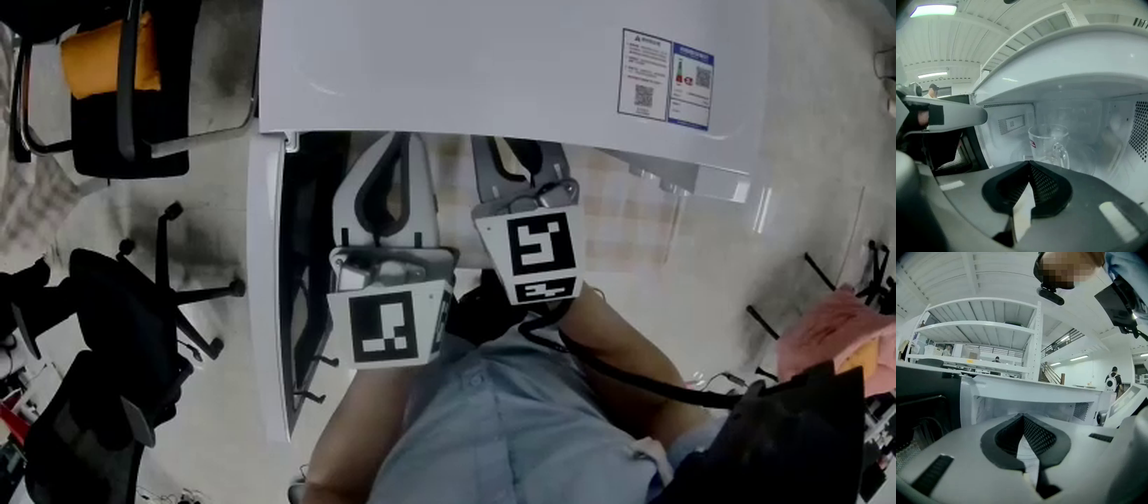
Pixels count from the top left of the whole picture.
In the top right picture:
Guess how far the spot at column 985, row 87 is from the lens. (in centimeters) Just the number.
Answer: 10.9
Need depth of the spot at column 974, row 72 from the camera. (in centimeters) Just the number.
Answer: 283.8
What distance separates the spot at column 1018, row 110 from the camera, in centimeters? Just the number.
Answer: 29.6
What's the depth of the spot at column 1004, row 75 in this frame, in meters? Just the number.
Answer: 0.072
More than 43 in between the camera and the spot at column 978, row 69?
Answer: Yes.
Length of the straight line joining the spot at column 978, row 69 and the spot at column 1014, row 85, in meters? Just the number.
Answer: 3.968
